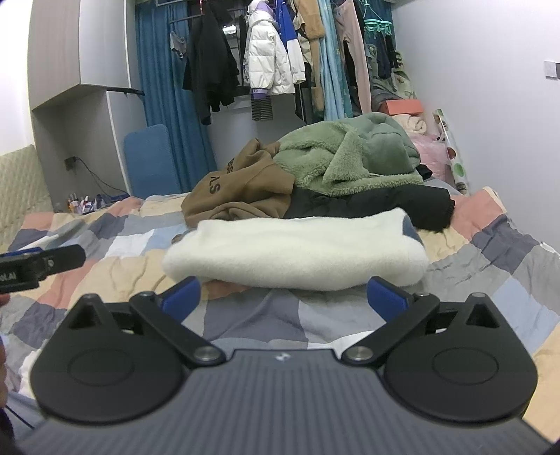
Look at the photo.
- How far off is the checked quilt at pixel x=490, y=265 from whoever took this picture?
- 39.9 centimeters
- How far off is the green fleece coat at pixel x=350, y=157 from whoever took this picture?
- 76.6 centimeters
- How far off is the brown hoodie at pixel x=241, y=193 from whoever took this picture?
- 74.1 centimeters
